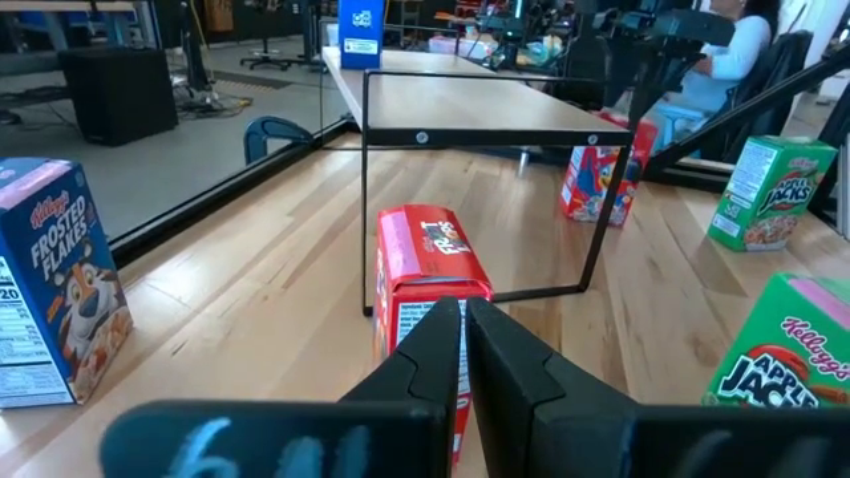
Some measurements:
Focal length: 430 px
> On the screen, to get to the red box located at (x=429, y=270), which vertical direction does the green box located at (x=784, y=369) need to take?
up
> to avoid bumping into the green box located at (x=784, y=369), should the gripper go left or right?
left
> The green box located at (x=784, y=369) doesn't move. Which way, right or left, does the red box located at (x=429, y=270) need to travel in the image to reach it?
right
